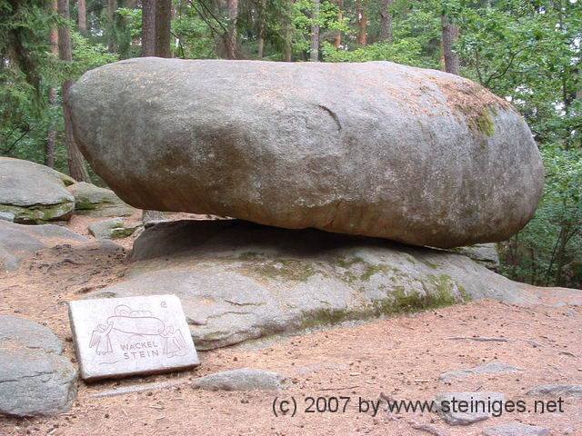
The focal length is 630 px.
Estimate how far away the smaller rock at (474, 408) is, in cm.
352.7
